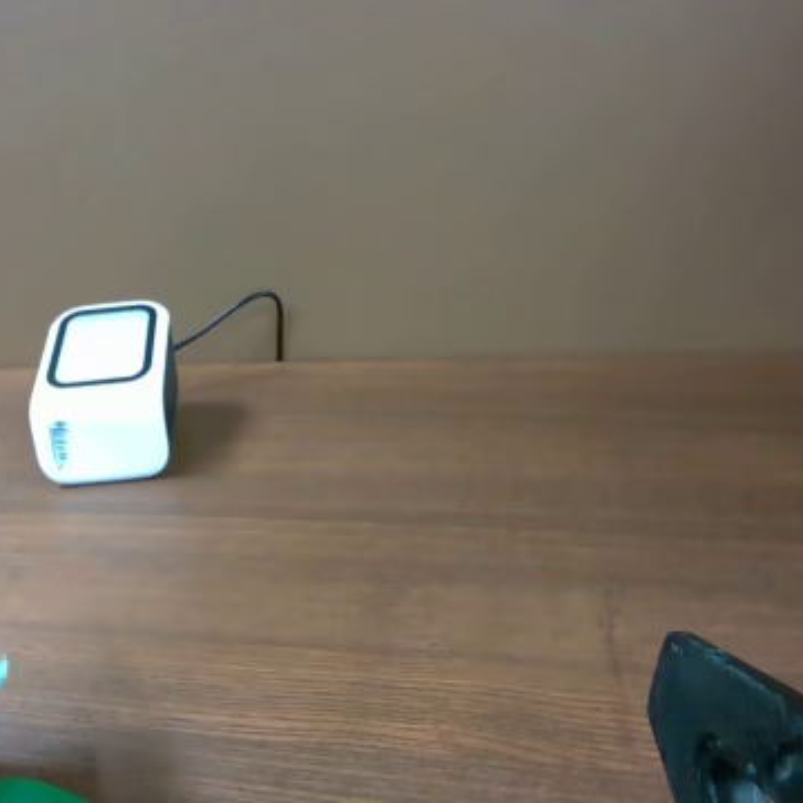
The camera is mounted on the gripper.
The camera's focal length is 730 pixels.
To get my fingers lined up with the small white barcode scanner at (103, 387), which way and how far do I move sideways? Give it in m.
0.133 meters to the left.
find the forward offset of the small white barcode scanner at (103, 387) from the fingertips along the gripper's axis
Give it in m.
0.362 meters.
